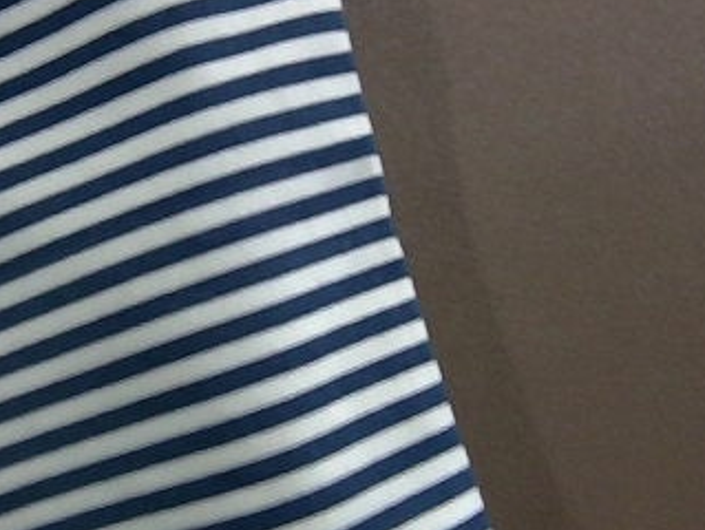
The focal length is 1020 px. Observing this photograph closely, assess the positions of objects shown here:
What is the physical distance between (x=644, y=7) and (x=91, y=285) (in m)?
0.09

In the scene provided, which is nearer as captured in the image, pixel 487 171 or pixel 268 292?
pixel 268 292

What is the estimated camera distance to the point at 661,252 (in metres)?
0.16

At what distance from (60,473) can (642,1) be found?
0.11 m

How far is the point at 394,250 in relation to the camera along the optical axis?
0.14 meters

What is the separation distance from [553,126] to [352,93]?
3.4cm

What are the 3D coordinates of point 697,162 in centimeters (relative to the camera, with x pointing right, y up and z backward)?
(5.2, 1.6, -15.7)

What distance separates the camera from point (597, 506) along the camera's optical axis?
160 millimetres

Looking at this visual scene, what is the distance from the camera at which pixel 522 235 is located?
159 mm

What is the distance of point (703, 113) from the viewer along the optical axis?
0.16 metres

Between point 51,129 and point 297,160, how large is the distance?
0.04 meters

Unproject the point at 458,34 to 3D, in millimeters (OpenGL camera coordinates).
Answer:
(16, 36, -159)

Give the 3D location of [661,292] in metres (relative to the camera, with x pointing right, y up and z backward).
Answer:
(0.046, -0.004, -0.158)

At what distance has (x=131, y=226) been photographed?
140 millimetres

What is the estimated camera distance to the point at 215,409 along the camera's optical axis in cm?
13.7

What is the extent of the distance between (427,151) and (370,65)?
0.02 meters

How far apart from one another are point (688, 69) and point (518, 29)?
0.03 m

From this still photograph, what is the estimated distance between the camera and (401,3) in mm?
159

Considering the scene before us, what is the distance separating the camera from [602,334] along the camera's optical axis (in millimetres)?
159
